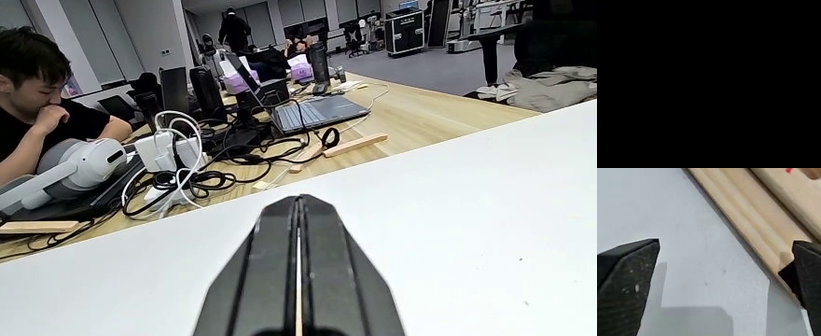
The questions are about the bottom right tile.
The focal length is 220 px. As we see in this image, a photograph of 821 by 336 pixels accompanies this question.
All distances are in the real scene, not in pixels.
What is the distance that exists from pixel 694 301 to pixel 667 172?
0.091m

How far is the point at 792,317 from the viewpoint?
0.115 meters

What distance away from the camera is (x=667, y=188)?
0.153 metres

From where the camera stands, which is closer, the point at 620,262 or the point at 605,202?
the point at 620,262

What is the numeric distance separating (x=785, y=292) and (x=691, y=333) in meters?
0.056

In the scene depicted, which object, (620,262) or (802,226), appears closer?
(620,262)

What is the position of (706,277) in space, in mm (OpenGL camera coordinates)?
(-2, -15, -130)

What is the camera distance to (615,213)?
0.154m

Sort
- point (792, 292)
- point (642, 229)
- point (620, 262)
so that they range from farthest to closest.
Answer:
1. point (642, 229)
2. point (792, 292)
3. point (620, 262)

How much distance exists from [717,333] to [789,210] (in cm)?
7.8

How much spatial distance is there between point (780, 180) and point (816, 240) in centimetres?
3.8

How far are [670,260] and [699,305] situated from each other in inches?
1.28

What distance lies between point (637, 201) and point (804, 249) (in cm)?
11.5

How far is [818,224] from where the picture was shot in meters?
0.108

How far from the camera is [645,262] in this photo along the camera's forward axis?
0.089 meters

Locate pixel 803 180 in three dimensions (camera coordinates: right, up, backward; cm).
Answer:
(5.2, 3.9, -11.5)

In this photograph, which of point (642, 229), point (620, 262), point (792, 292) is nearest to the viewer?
point (620, 262)

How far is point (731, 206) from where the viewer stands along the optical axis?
0.128 metres

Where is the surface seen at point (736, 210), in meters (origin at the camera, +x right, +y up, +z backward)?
(0.016, 0.025, -0.127)

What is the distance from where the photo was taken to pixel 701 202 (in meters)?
0.145

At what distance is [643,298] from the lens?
0.292ft

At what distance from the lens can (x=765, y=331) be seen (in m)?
0.116
